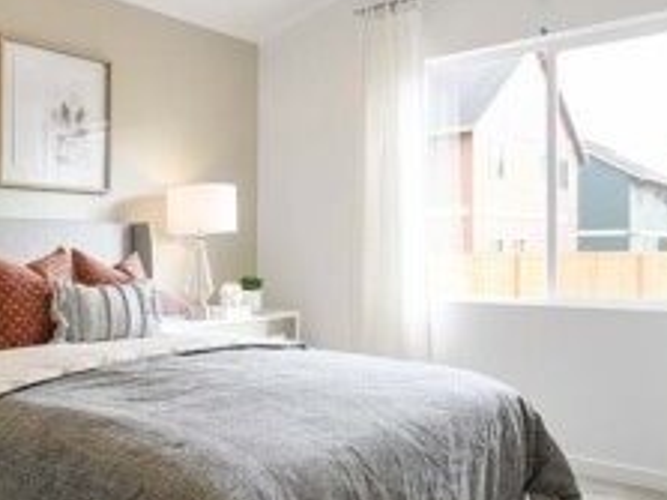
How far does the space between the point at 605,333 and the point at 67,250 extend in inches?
103

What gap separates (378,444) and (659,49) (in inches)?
112

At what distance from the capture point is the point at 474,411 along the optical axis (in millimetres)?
2326

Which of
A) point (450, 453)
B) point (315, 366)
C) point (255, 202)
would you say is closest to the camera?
point (450, 453)

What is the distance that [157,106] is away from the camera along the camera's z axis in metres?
4.02

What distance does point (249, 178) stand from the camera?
478cm

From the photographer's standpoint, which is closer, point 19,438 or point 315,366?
point 19,438

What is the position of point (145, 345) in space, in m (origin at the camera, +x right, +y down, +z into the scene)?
(-0.68, 0.34, 2.47)

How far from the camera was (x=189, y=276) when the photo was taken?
423cm

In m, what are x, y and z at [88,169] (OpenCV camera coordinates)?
(-1.29, -0.43, 3.54)

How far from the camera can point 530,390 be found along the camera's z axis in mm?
4087

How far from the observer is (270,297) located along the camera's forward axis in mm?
4773

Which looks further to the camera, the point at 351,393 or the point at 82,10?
the point at 82,10

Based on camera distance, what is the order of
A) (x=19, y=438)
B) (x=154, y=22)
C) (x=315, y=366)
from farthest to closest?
(x=154, y=22)
(x=315, y=366)
(x=19, y=438)

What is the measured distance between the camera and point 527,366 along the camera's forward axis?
410 centimetres

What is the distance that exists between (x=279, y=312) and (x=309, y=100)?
4.46 ft

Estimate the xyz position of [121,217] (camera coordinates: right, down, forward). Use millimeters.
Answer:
(-1187, -183, 3798)

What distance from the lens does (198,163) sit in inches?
171

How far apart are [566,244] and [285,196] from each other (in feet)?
5.29

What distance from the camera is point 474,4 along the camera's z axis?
4.19m

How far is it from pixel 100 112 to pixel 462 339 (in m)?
2.32

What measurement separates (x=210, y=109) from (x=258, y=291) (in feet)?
3.87

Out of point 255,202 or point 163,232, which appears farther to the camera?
point 255,202
